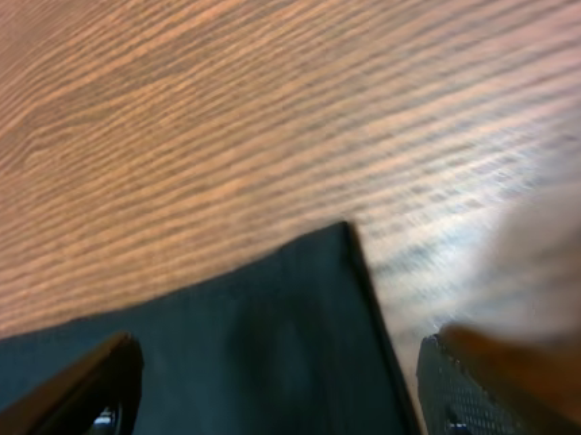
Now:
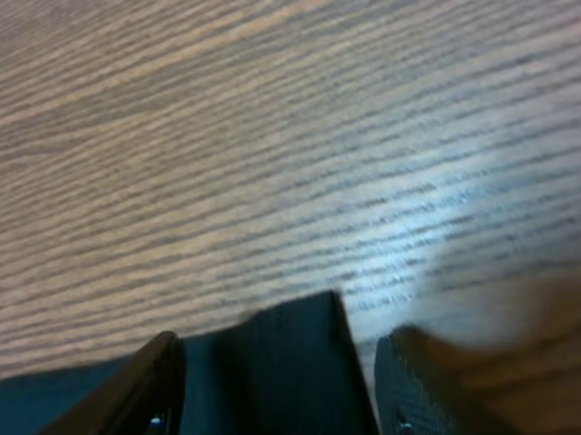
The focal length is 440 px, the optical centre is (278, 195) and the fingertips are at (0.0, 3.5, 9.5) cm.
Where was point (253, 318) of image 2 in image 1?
[276, 252]
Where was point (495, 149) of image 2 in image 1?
[494, 77]
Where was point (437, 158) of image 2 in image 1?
[439, 92]
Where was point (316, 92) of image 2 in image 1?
[324, 40]
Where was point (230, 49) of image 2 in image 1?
[244, 8]
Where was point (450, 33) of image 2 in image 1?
out of view
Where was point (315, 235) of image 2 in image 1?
[329, 174]
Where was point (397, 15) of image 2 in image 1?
out of view
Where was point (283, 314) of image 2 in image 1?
[302, 245]
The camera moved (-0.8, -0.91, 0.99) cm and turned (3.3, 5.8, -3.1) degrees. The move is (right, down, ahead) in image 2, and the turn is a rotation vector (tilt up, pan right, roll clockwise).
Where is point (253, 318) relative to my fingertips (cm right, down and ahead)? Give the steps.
In image 1: (276, 252)
Lens distortion: small
Corrected for the turn = (276, 252) rotated by (-3.3, -5.8, 3.1) degrees = (227, 277)
Shift in y = 277 − 318 = -41 px
Pixels from centre = 277 − 195 = 82 px
Depth = (focal length × move down − pixels from centre × move ahead) ÷ shift = (440 × (-0.91) − 82 × 0.99) ÷ (-41) = (-400.4 − 81.18) ÷ (-41) = -481.58 ÷ (-41) = 11.7 cm
Right of the camera = (x − centre x) × depth ÷ focal length = (253 − 278) × 11.7 ÷ 440 = -0.7 cm
Down from the camera = (y − centre y) × depth ÷ focal length = (318 − 195) × 11.7 ÷ 440 = 3.3 cm
From the fingertips = (right, down, depth) − fingertips = (-0.7, 3.3, 11.7) − (0.0, 3.5, 9.5) = (-0.7, -0.2, 2.2) cm
Between the fingers? no
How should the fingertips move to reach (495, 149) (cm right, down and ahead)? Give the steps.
In image 1: (494, 77)
Lens distortion: small
Corrected for the turn = (494, 77) rotated by (-3.3, -5.8, 3.1) degrees = (444, 118)
Shift in x = 444 − 495 = -51 px
Pixels from centre = 444 − 278 = 166 px
Depth = (focal length × move right − pixels from centre × move ahead) ÷ shift = (440 × (-0.8) − 166 × 0.99) ÷ (-51) = (-352 − 164.34) ÷ (-51) = -516.34 ÷ (-51) = 10.1 cm
Right of the camera = (x − centre x) × depth ÷ focal length = (495 − 278) × 10.1 ÷ 440 = 5.0 cm
Down from the camera = (y − centre y) × depth ÷ focal length = (149 − 195) × 10.1 ÷ 440 = -1.1 cm
From the fingertips = (right, down, depth) − fingertips = (5.0, -1.1, 10.1) − (0.0, 3.5, 9.5) = (5.0, -4.6, 0.6) cm
Between the fingers? no
